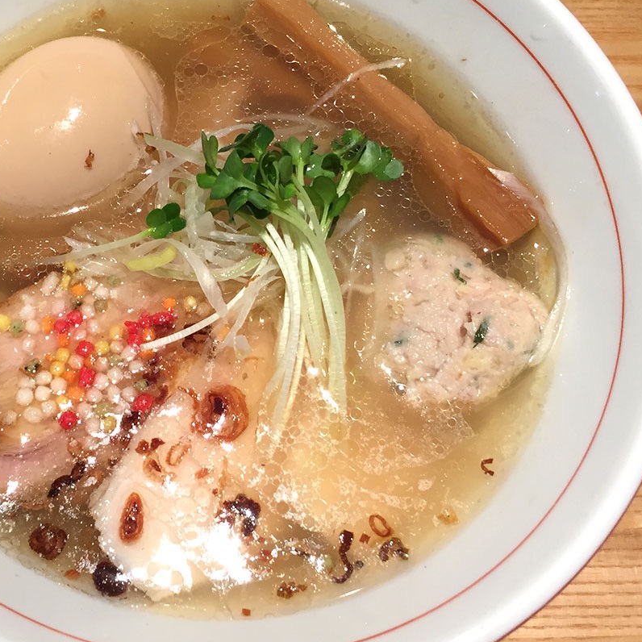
the green sprout garnish at x=260, y=239 camera range ... 0.21m
the soft boiled egg at x=60, y=125 to the green sprout garnish at x=260, y=239 straight line ... 0.06m
the soft boiled egg depth from viewpoint ... 0.21m
distance camera to the point at x=191, y=485 ... 0.20m
the point at x=251, y=390 range from camera ... 0.21m
